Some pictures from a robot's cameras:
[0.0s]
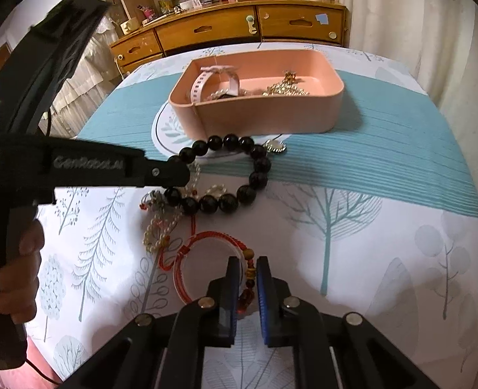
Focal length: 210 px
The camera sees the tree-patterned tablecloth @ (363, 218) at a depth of 13.8 cm.
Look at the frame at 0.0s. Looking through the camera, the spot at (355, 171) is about 16.0 cm away.
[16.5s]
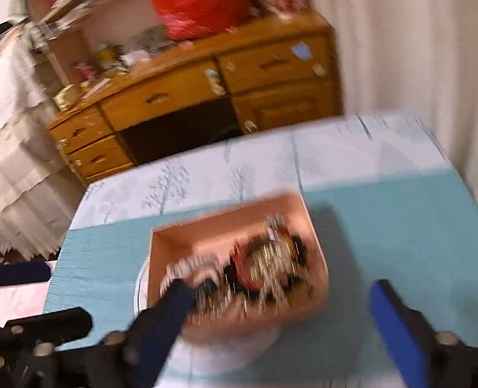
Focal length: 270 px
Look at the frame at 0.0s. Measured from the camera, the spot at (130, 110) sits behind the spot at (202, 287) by 16.0 cm.
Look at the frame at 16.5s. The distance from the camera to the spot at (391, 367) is 16.9 cm.
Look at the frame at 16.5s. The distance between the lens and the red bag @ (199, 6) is 75.6 cm.
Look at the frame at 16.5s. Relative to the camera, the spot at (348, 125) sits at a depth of 39.9 cm.
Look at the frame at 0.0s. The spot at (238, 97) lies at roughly 16.3 cm from the camera.
